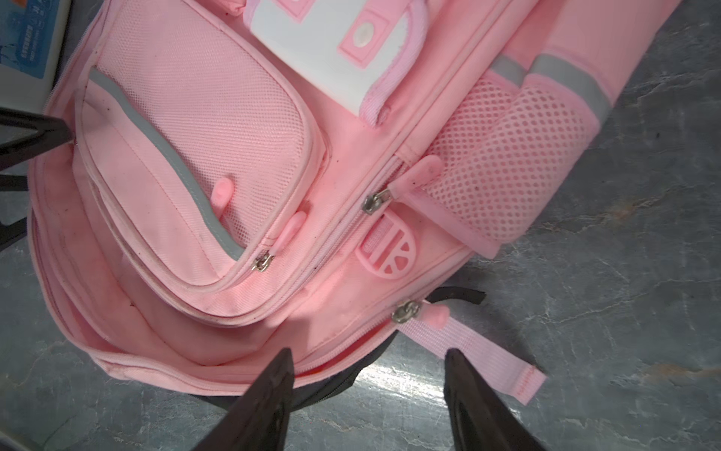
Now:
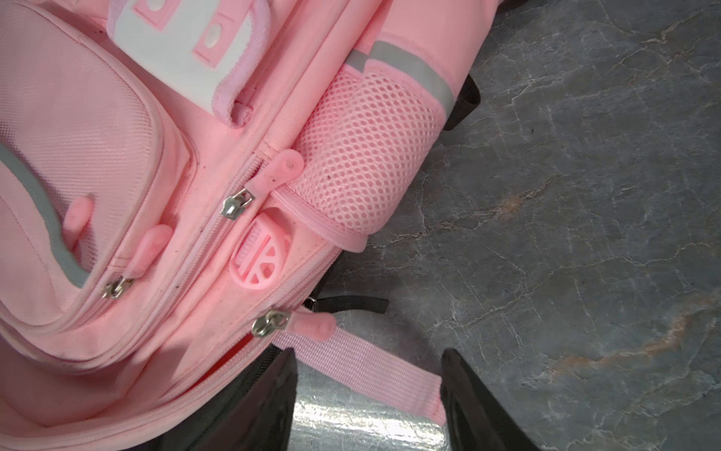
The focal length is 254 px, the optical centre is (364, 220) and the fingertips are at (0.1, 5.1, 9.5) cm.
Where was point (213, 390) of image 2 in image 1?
[351, 359]
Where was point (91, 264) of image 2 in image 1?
[243, 240]
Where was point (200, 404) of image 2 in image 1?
[340, 369]
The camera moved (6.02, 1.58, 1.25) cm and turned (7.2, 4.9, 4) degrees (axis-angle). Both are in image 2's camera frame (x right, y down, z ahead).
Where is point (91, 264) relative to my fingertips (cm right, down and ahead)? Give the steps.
Same point in image 1: (243, 240)
Lens distortion: small
With the camera's turn undone = (243, 240) rotated by (-7.2, -4.9, -4) degrees = (215, 284)
Shift in x = 215 - 91 = 124 px
Pixels from centre = 215 - 364 = -149 px
Depth = (focal length × move right - pixels from centre × move ahead) / shift = (254 × 6.02 - (-149) × 1.25) / 124 = (1529.08 - (-186.25)) / 124 = 1715.33 / 124 = 13.8 cm
Right of the camera = (x - centre x) × depth / focal length = (91 - 364) × 13.8 / 254 = -14.8 cm
Down from the camera = (y - centre y) × depth / focal length = (264 - 220) × 13.8 / 254 = 2.4 cm
Offset = (right, down, depth) - fingertips = (-14.8, 2.4, 13.8) - (0.1, 5.1, 9.5) = (-14.9, -2.7, 4.3) cm
Would the fingertips close on that exact spot? no
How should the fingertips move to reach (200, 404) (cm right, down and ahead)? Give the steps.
Same point in image 1: (340, 369)
Lens distortion: small
With the camera's turn undone = (340, 369) rotated by (-7.2, -4.9, -4) degrees = (327, 420)
Shift in x = 327 - 200 = 127 px
Pixels from centre = 327 - 364 = -37 px
Depth = (focal length × move right - pixels from centre × move ahead) / shift = (254 × 6.02 - (-37) × 1.25) / 127 = (1529.08 - (-46.25)) / 127 = 1575.33 / 127 = 12.4 cm
Right of the camera ≈ -8.0 cm
Down from the camera ≈ 8.4 cm
Offset = (right, down, depth) - fingertips = (-8.0, 8.4, 12.4) - (0.1, 5.1, 9.5) = (-8.1, 3.3, 2.9) cm
Would the fingertips close on that exact spot? no
